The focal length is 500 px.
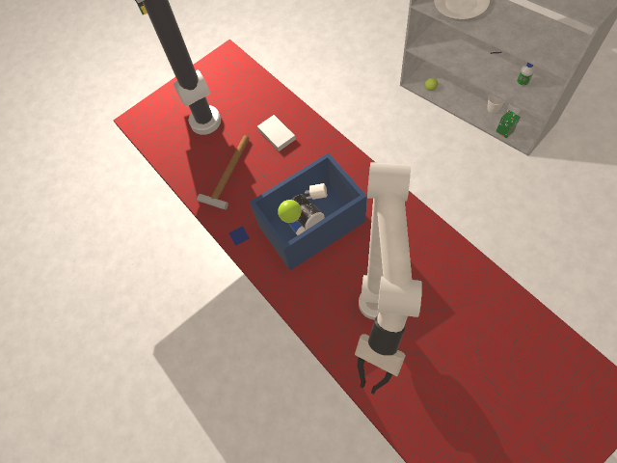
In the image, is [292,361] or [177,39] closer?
[177,39]

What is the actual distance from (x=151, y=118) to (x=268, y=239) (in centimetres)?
74.4

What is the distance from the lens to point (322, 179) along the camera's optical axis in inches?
66.14

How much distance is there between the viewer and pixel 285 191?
1596mm

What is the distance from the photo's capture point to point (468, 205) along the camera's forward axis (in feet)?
8.706

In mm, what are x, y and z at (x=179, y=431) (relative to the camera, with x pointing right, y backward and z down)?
(-595, -2266, 927)

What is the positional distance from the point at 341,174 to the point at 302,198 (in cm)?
14.5

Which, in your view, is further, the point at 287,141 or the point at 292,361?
the point at 292,361

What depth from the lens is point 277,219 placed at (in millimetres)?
1695

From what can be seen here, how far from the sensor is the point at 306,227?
1.546m

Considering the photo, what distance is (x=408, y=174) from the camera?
1001mm

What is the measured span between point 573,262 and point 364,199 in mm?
1468

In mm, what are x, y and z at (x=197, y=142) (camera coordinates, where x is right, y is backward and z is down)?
(-425, -1873, -341)

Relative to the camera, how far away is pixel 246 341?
7.964 feet

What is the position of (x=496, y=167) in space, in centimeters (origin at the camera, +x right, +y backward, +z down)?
(100.3, -274.0, -34.2)

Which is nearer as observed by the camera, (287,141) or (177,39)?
(177,39)

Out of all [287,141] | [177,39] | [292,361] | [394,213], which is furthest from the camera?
[292,361]

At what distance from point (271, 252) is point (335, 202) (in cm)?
28.1

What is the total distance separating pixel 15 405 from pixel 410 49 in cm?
276.5

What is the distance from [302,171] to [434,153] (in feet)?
4.748

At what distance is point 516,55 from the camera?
91.58 inches

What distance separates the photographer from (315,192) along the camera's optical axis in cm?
155.5

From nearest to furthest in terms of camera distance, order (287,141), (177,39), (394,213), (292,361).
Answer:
(394,213)
(177,39)
(287,141)
(292,361)
